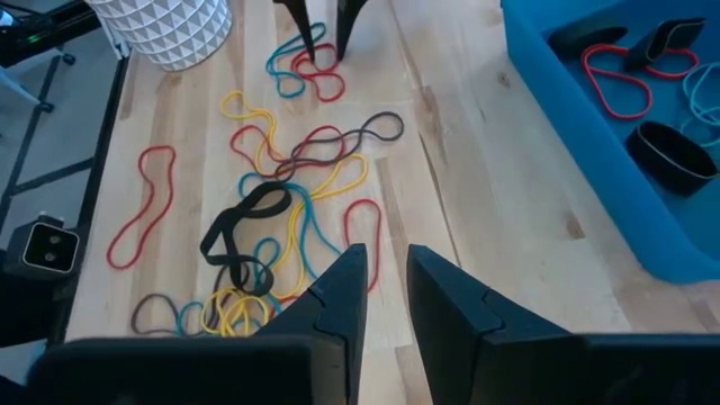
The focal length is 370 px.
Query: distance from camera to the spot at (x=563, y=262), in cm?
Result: Approx. 24.5 cm.
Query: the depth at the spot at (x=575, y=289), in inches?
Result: Approx. 9.3 in.
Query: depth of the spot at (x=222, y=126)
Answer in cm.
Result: Approx. 40.2 cm.
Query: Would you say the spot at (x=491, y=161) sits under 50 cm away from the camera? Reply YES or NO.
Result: YES.
